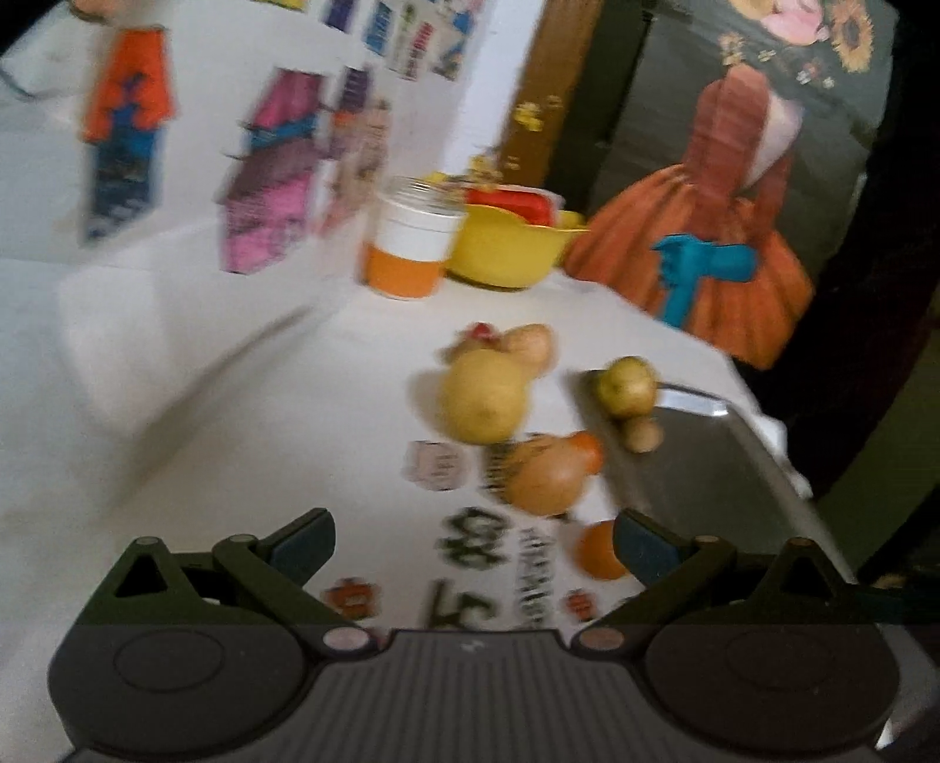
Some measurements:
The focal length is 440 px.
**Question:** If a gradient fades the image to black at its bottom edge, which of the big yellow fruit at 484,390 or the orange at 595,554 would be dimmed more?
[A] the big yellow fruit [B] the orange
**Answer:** [B] the orange

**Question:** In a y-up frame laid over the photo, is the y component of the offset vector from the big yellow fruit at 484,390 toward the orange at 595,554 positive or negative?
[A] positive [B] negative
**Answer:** [B] negative

